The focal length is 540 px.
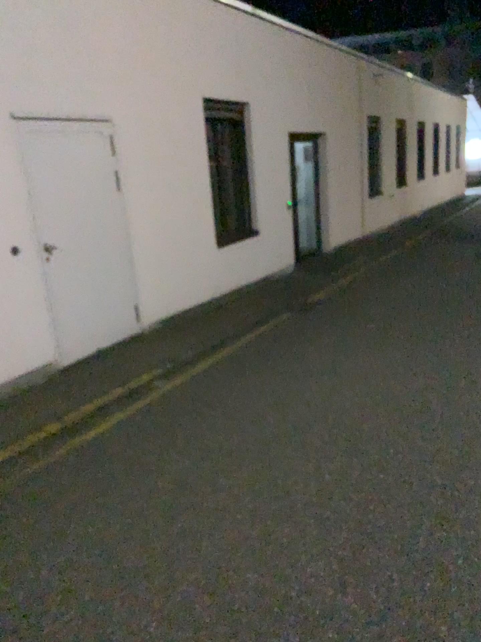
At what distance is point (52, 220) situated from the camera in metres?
4.47

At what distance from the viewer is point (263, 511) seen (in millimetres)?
2514

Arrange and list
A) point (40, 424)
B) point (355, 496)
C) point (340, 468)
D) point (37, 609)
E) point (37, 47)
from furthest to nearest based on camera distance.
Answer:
1. point (37, 47)
2. point (40, 424)
3. point (340, 468)
4. point (355, 496)
5. point (37, 609)

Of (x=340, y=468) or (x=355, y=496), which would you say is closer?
(x=355, y=496)

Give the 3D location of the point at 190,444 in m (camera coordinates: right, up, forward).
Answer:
(-0.30, -0.79, 3.26)

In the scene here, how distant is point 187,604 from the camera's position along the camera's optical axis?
200cm

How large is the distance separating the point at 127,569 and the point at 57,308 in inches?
111

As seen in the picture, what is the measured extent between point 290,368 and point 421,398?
1.12 m

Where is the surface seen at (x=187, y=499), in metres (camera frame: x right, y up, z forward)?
(-0.26, -0.92, 2.67)

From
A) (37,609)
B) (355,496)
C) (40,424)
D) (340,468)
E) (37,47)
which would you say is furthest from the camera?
(37,47)

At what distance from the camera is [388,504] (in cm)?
248

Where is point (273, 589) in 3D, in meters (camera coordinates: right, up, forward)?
(0.13, -1.04, 2.03)

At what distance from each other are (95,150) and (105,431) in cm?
266

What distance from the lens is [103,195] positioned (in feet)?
16.4

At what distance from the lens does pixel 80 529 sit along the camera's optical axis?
252 centimetres

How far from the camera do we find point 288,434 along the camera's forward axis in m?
3.26

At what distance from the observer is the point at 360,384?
3875mm

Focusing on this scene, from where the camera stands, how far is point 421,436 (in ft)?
10.1

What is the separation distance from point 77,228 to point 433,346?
3.22m

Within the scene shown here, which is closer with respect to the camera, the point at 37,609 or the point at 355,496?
the point at 37,609

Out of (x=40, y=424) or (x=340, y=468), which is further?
(x=40, y=424)

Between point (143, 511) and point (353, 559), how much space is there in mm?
1030

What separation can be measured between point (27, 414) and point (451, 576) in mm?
2946
